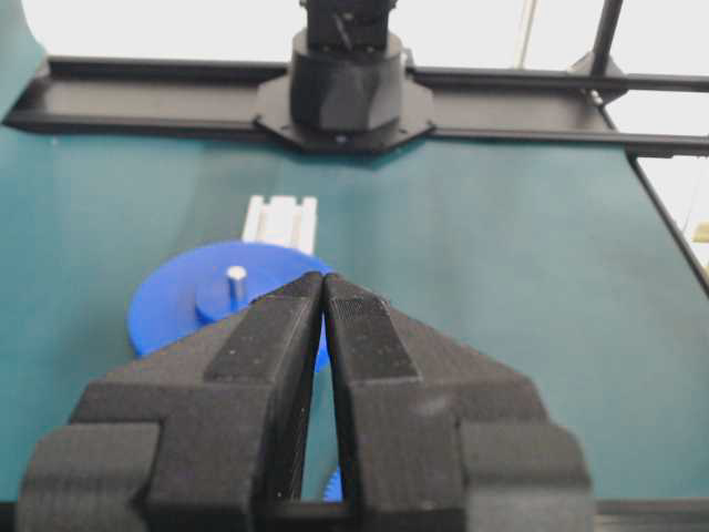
### Measure how much further back point <634, 309> is relative to point <219, 417>. No need to be exact. Write numbers in words.
forty-seven centimetres

### How far is point <634, 309> located from point <219, 417>? No need to be exact. Write numbers in words.
fifty-three centimetres

### Estimate how far from the lens point <234, 63> is. No need to be exact. Write numbers in words.
ninety-six centimetres

### Need the farther of point <330, 151> and point <132, 288> from the camera.
point <330, 151>

### I need to know: is point <440, 182> nearer the camera than point <18, 247> is?
no

